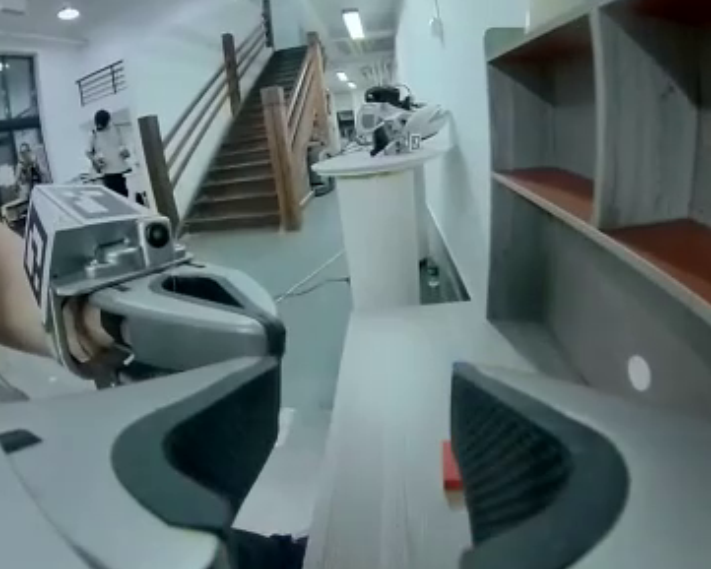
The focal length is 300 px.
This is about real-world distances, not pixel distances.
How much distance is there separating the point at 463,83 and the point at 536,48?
0.767m

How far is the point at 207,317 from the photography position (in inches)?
5.33

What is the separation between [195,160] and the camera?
2909 millimetres

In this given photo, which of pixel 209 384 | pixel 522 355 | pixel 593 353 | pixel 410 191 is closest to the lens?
pixel 209 384

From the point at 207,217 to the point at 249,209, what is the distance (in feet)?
1.545

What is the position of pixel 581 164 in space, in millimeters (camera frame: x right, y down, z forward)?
(362, -173, 370)

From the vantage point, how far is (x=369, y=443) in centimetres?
45.6

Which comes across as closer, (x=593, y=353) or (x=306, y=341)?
(x=593, y=353)

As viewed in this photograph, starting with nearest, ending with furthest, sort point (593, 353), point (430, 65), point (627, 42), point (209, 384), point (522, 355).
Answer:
point (209, 384), point (627, 42), point (593, 353), point (522, 355), point (430, 65)

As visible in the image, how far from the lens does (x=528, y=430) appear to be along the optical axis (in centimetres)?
7.0

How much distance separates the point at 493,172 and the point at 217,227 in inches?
108.45

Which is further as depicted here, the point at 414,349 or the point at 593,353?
the point at 414,349

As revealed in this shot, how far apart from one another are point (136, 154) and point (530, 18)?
3.230m

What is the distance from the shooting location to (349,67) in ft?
10.191

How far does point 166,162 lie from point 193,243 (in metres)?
0.882

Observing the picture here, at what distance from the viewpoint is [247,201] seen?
2693mm

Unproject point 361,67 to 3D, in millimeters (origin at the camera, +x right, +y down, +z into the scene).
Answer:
(49, -2708, 3090)

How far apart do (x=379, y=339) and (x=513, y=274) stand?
316 mm

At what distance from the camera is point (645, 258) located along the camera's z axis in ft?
0.568

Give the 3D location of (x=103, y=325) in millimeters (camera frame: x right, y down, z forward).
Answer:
(-143, 31, 147)

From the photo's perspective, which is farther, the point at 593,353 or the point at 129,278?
the point at 593,353

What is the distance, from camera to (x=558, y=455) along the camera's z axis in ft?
0.193

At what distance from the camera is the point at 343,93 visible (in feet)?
10.709
